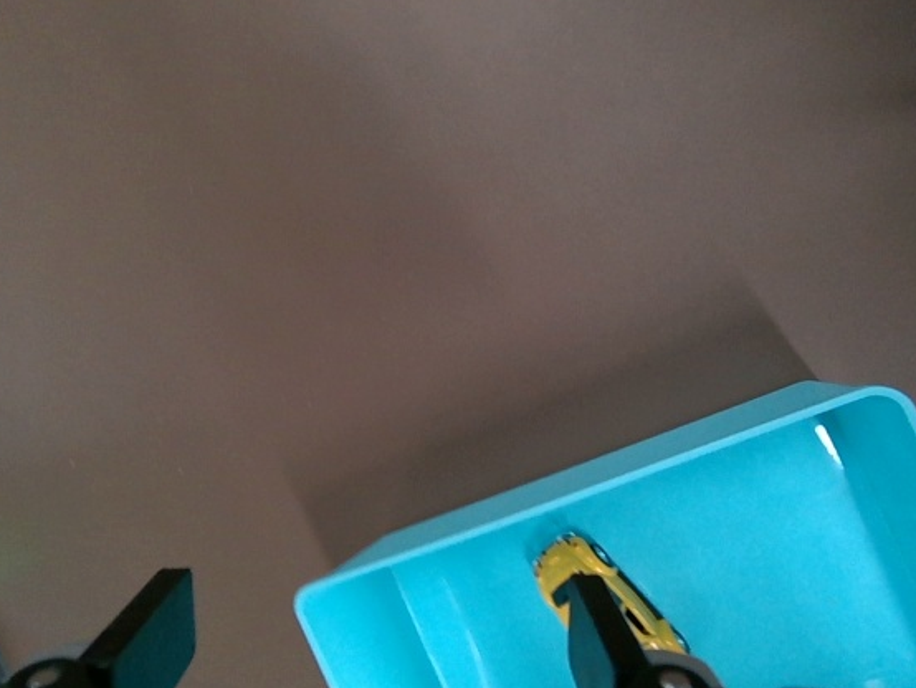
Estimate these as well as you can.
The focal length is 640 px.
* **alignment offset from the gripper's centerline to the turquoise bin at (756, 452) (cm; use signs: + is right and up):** 20, -2
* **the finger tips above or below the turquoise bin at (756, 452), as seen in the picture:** below
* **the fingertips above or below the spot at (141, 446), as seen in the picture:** below
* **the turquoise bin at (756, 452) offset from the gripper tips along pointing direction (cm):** 21
